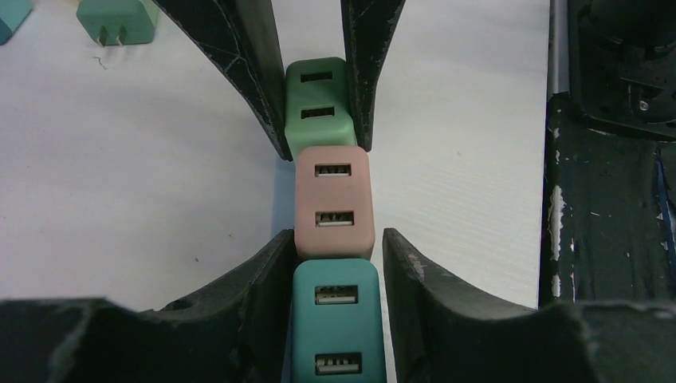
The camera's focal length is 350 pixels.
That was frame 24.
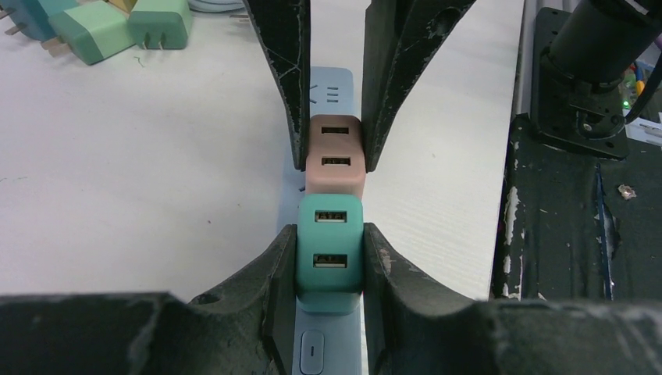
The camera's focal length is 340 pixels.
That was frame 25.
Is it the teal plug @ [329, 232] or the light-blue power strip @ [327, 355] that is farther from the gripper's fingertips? the light-blue power strip
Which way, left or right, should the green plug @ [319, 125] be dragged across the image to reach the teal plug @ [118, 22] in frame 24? left
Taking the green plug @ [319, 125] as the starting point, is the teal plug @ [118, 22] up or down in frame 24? up
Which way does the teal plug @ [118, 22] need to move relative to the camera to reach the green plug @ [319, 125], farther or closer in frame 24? closer
